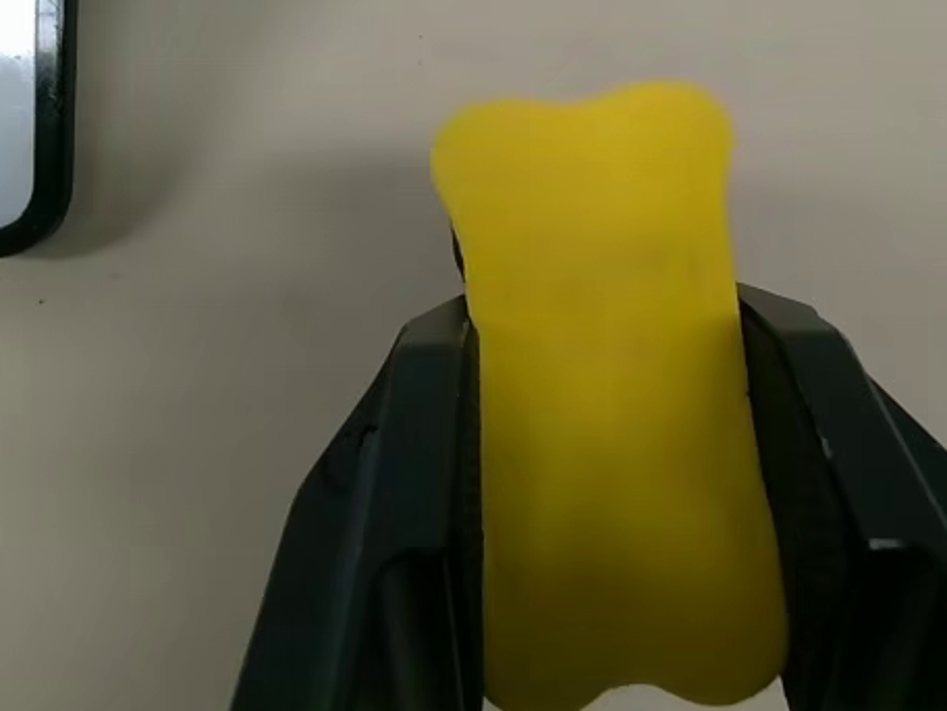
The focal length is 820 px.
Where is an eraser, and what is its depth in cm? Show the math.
Location: (615, 416)
Edges: (579, 101), (640, 682)
Size in pixels = sqrt((640 - 579)**2 + (682 - 101)**2) = 584 px
Real size ~ 6.3 cm
Depth = focal length * real size / size in pixels = 820 * 6.3 / 584 = 8.8 cm
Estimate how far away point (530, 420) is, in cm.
8.1
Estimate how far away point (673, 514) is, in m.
0.077
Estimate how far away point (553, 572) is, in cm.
7.6
